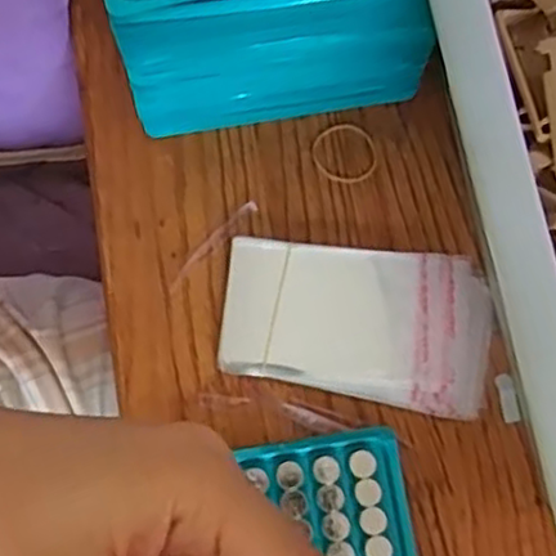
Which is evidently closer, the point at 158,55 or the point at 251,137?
the point at 158,55

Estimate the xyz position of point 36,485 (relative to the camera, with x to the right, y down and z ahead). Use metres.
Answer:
(-0.052, 0.045, 0.178)

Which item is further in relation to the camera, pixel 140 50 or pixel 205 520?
pixel 140 50

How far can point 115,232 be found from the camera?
39.4cm

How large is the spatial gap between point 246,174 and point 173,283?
0.064 m

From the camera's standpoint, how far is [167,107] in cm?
36.9

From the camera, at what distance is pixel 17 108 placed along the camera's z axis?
451 mm

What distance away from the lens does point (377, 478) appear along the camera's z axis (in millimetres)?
353

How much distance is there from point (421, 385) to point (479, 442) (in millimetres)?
35

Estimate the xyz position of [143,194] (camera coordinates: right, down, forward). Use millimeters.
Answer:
(-65, -40, 397)

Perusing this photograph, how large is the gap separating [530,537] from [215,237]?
191 millimetres

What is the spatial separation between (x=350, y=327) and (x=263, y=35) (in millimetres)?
135

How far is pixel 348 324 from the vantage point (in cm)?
37.7

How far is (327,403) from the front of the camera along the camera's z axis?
37.3 cm

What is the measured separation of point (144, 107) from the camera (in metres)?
0.365

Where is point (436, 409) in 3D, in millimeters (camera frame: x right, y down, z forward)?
(70, 58, 372)

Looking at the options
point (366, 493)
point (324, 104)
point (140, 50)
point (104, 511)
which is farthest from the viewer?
point (324, 104)

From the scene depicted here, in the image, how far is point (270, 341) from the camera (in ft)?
1.236

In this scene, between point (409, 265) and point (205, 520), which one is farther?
point (409, 265)

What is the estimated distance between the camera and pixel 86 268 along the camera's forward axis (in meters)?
0.485

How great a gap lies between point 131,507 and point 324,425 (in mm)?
198

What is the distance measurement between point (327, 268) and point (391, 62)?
0.095 meters

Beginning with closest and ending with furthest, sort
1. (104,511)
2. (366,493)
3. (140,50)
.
1. (104,511)
2. (140,50)
3. (366,493)
